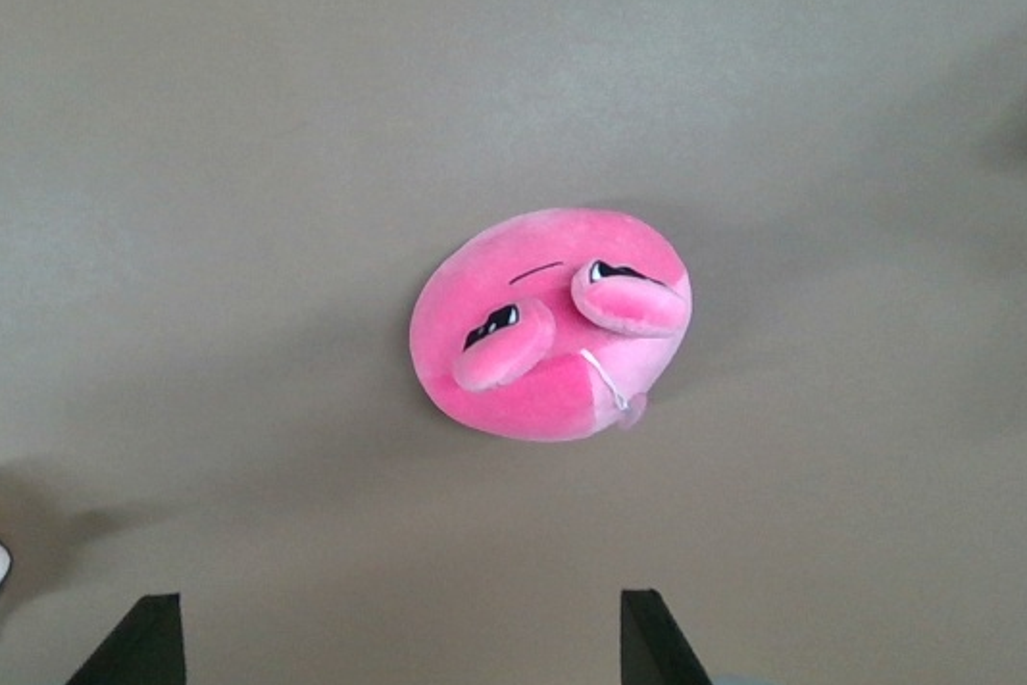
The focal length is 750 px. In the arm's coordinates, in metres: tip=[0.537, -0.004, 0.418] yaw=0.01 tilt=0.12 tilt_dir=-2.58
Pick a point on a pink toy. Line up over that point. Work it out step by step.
Pink toy: at (551, 322)
Where the gripper would land: (472, 367)
Error right in the picture: about 0.040 m
Error up in the picture: about 0.024 m
Picture right, in the arm's axes = (cos(yaw), sin(yaw)) = (cos(0.01), sin(0.01)) = (1.000, 0.010)
Picture up, in the arm's axes = (-sin(yaw), cos(yaw)) = (-0.010, 1.000)
Move = error right * picture right + error up * picture up = 0.040 * (1.000, 0.010) + 0.024 * (-0.010, 1.000) = (0.040, 0.024) m
Goal = tip + move = (0.537, -0.004) + (0.040, 0.024) = (0.577, 0.020) m
Distance to move = sqrt(0.040^2 + 0.024^2) = 0.047 m
Already lined up (within 0.02 m)? 0.047 >= 0.02, so no
